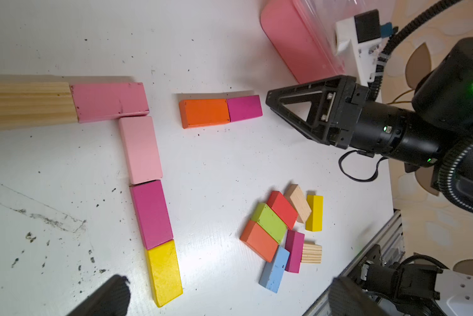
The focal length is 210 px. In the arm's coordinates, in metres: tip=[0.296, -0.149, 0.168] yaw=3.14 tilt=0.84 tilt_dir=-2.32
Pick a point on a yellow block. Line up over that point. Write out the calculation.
Yellow block: pixel (161, 256)
Spot straight below the gripper: (143, 234)
Gap right in the picture ≈ 0.018 m
Gap up in the picture ≈ -0.022 m
Picture right, in the arm's axes = (cos(yaw), sin(yaw)) = (cos(3.14), sin(3.14)) = (-1.000, 0.002)
Picture up, in the arm's axes = (-sin(yaw), cos(yaw)) = (-0.002, -1.000)
Move = gap right * picture right + gap up * picture up = 0.018 * (-1.000, 0.002) + (-0.022) * (-0.002, -1.000) = (-0.018, 0.022) m
Goal = tip + move = (0.296, -0.149) + (-0.018, 0.022) = (0.278, -0.127) m
Length of the move = sqrt((-0.018)^2 + 0.022^2) = 0.028 m
Lined up already (within 0.02 m)? 0.028 >= 0.02, so no
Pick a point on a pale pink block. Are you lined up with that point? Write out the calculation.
Pale pink block: pixel (136, 127)
Spot straight below the gripper: (143, 234)
Gap right in the picture ≈ -0.013 m
Gap up in the picture ≈ 0.099 m
Picture right, in the arm's axes = (cos(yaw), sin(yaw)) = (cos(3.14), sin(3.14)) = (-1.000, 0.002)
Picture up, in the arm's axes = (-sin(yaw), cos(yaw)) = (-0.002, -1.000)
Move = gap right * picture right + gap up * picture up = -0.013 * (-1.000, 0.002) + 0.099 * (-0.002, -1.000) = (0.013, -0.099) m
Goal = tip + move = (0.296, -0.149) + (0.013, -0.099) = (0.309, -0.248) m
Length of the move = sqrt(0.013^2 + (-0.099)^2) = 0.100 m
Lined up (within 0.02 m)? 0.100 >= 0.02, so no
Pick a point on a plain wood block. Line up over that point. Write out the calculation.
Plain wood block: pixel (3, 106)
Spot straight below the gripper: (143, 234)
Gap right in the picture ≈ -0.102 m
Gap up in the picture ≈ 0.098 m
Picture right, in the arm's axes = (cos(yaw), sin(yaw)) = (cos(3.14), sin(3.14)) = (-1.000, 0.002)
Picture up, in the arm's axes = (-sin(yaw), cos(yaw)) = (-0.002, -1.000)
Move = gap right * picture right + gap up * picture up = -0.102 * (-1.000, 0.002) + 0.098 * (-0.002, -1.000) = (0.102, -0.098) m
Goal = tip + move = (0.296, -0.149) + (0.102, -0.098) = (0.398, -0.247) m
Length of the move = sqrt(0.102^2 + (-0.098)^2) = 0.141 m
Lined up already (within 0.02 m)? 0.141 >= 0.02, so no
